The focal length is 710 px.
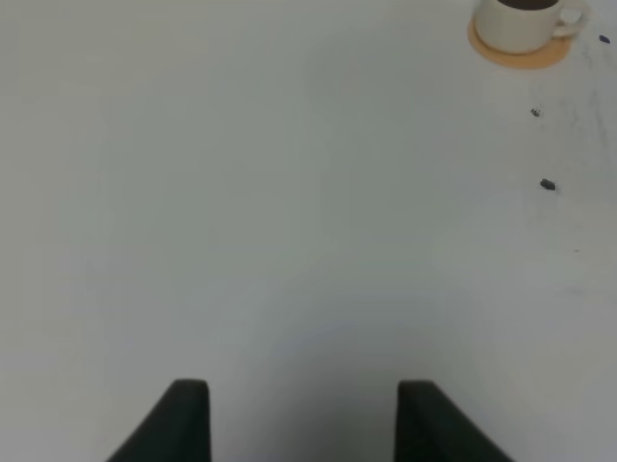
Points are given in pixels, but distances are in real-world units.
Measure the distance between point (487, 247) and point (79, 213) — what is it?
24.6 cm

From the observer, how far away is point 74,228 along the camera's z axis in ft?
1.389

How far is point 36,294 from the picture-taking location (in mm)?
396

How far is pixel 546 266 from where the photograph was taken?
41.4 cm

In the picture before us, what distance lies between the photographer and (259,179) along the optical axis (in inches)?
17.64

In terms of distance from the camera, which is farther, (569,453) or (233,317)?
(233,317)

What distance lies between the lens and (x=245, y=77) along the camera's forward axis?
0.503 m

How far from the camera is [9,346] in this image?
37.7 centimetres

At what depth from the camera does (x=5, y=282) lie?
400mm

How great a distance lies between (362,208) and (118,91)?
0.193 m

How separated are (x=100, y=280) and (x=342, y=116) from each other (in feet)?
0.637

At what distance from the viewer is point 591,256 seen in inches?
16.47

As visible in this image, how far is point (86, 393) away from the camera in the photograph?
0.363 m

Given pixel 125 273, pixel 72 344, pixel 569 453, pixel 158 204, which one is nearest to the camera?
pixel 569 453

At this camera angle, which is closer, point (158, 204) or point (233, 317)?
point (233, 317)

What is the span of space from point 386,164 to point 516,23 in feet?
0.443

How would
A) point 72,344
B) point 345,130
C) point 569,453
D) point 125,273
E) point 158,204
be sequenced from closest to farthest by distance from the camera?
point 569,453
point 72,344
point 125,273
point 158,204
point 345,130

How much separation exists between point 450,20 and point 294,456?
35.3cm

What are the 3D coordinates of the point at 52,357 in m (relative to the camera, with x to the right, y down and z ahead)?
(-0.135, 0.067, 0.374)

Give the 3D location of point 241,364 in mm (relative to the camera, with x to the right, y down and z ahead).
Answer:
(-35, 70, 374)

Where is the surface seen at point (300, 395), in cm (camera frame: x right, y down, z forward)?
(-0.4, 8.5, 36.4)

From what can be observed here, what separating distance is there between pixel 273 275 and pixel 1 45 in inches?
11.21

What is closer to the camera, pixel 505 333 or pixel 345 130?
pixel 505 333
